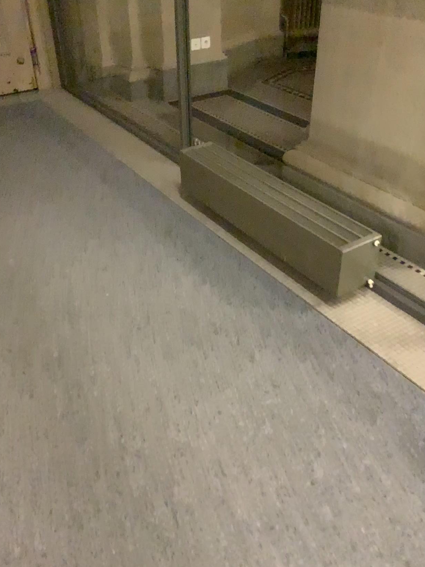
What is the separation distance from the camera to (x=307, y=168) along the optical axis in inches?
115

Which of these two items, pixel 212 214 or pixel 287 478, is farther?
pixel 212 214

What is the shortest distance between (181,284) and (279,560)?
1.22 metres

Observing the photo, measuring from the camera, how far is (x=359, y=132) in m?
2.61

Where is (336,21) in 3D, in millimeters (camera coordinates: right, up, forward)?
(567, 1202, 2536)

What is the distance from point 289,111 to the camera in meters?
4.20

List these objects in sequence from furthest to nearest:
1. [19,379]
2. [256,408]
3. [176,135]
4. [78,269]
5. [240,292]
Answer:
[176,135] → [78,269] → [240,292] → [19,379] → [256,408]

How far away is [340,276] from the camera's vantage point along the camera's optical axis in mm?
2092

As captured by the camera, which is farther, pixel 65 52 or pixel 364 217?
pixel 65 52

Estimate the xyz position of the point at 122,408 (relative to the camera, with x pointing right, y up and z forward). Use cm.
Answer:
(-29, -40, 174)

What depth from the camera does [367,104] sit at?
8.26ft

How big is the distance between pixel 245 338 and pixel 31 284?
3.17 ft

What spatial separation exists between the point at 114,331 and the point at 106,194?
119cm

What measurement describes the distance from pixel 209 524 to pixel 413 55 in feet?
6.35

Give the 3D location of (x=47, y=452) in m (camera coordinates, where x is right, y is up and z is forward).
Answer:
(-0.49, -0.50, 1.60)

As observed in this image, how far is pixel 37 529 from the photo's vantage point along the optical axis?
1402 mm

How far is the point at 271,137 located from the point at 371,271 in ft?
5.95

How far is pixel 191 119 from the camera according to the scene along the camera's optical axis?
394 centimetres

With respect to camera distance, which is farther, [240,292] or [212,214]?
[212,214]

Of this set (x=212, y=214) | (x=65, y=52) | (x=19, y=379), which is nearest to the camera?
(x=19, y=379)

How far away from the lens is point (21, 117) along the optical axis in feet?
13.7

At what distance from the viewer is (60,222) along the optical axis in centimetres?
277

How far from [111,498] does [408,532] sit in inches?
30.7
